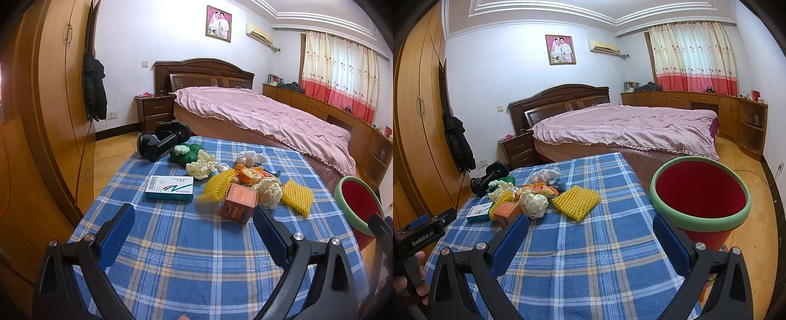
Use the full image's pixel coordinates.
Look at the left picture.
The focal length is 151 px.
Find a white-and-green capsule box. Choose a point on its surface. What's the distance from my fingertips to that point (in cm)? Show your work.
Where the fingertips would meet: pixel (194, 202), depth ≈ 13.1 cm
White-and-green capsule box: pixel (169, 191), depth ≈ 26.5 cm
Forward = object depth - fingertip depth = 26.5 - 13.1 = 13.4 cm
Right of the fingertips ≈ -4.4 cm
Down from the fingertips ≈ 1.7 cm
Straight-line distance = √(forward² + right² + down²) = √(13.4² + (-4.4)² + 1.7²) = 14.2 cm
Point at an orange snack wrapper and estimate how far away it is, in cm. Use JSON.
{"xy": [250, 173], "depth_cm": 26.8}
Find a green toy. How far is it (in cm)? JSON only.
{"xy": [188, 156], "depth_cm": 36.0}
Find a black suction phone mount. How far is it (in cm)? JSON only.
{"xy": [161, 143], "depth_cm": 37.7}
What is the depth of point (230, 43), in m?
2.085
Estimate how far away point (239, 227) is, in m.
0.225
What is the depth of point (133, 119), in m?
1.943
